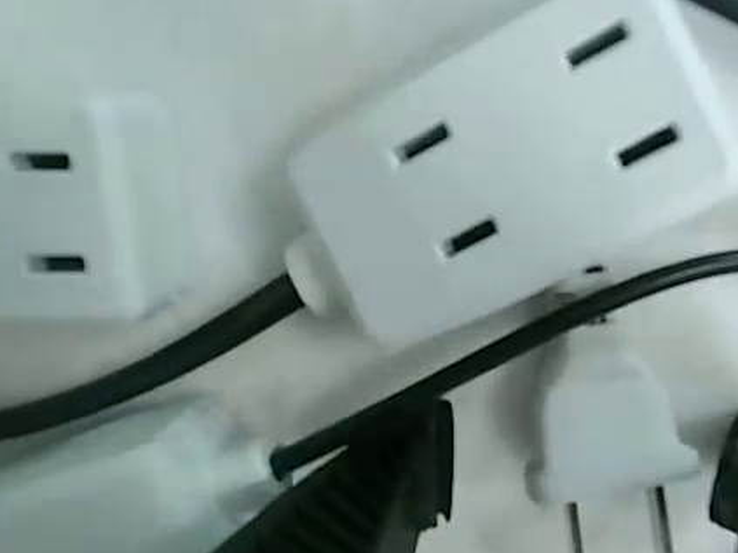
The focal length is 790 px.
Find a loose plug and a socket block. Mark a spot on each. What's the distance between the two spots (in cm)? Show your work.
Loose plug: pixel (609, 412), depth ≈ 11.3 cm
Socket block: pixel (524, 143), depth ≈ 9.5 cm
Offset across the image ≈ 3.7 cm
Depth offset = 11.3 - 9.5 = 1.8 cm
Distance = sqrt(offset across the image^2 + depth offset^2) = sqrt(3.7^2 + 1.8^2) = 4.1 cm
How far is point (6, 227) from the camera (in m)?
0.097
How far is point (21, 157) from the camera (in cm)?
9.7
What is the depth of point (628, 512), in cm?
12.9
